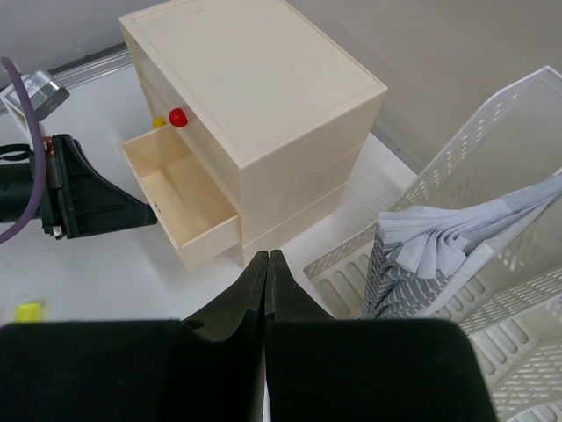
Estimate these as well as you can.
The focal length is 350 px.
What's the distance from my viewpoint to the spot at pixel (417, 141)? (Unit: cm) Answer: 58 centimeters
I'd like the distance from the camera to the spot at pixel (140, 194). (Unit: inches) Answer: 21 inches
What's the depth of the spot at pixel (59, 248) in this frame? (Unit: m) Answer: 0.47 meters
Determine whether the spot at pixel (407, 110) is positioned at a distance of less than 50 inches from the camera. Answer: Yep
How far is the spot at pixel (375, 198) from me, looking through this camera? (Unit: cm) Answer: 56 centimeters
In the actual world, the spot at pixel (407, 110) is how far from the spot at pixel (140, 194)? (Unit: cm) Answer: 44 centimeters
